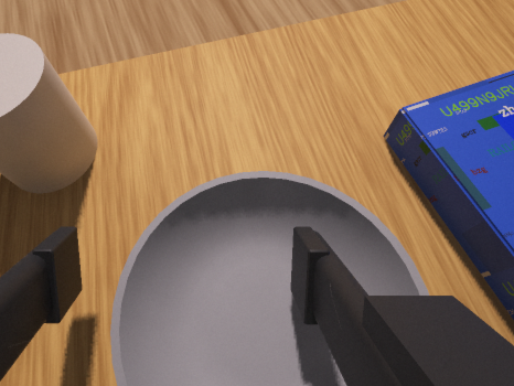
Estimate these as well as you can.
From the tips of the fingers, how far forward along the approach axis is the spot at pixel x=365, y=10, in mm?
111 millimeters
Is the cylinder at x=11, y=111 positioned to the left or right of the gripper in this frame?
left
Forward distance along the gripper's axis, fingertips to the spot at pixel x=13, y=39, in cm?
3 centimeters
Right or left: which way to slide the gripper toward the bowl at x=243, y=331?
right
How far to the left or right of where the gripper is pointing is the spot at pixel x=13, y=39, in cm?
7 centimeters left
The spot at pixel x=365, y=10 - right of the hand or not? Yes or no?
yes
